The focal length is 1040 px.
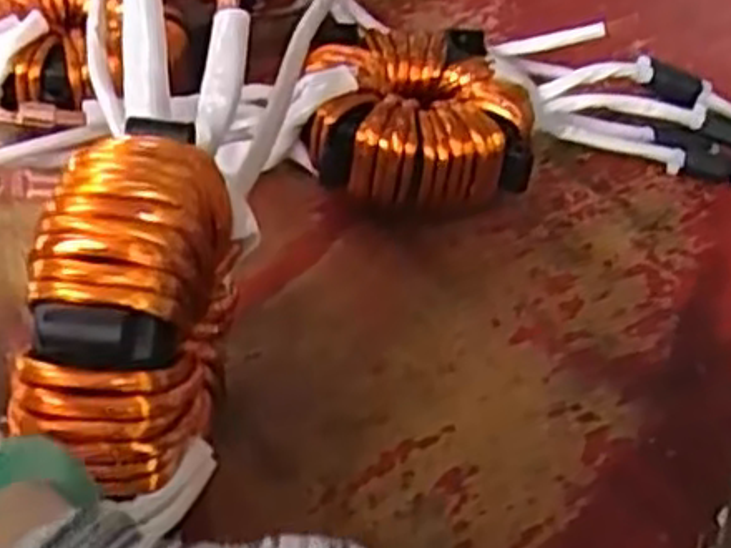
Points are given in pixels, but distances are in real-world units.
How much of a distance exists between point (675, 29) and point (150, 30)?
0.405 meters

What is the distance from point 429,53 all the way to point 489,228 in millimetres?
99

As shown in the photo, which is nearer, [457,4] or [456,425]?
[456,425]

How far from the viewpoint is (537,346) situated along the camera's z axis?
459 millimetres

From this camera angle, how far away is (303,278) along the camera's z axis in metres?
0.480

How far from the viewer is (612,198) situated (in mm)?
540

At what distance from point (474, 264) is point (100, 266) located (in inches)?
9.60

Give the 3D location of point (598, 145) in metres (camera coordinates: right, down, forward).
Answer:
(0.129, -0.071, 0.564)

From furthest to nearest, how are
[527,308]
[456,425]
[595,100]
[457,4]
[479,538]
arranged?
[457,4] > [595,100] > [527,308] > [456,425] > [479,538]

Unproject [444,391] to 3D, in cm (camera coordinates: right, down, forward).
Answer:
(3.3, 4.9, 43.7)

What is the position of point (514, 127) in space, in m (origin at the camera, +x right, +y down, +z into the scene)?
(0.073, -0.072, 0.503)

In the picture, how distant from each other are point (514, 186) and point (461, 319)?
3.18 inches

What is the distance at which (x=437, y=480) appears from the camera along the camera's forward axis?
0.401 meters

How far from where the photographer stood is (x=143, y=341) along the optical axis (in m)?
0.295

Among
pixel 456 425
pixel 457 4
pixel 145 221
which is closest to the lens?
pixel 145 221

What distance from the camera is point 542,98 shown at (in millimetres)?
544

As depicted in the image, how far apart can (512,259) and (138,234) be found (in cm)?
24.9

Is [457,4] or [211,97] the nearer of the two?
[211,97]

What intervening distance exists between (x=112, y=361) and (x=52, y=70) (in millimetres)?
265

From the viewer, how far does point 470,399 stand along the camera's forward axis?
43.5 cm

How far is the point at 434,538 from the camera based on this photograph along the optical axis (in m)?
0.381

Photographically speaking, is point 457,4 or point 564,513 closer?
point 564,513
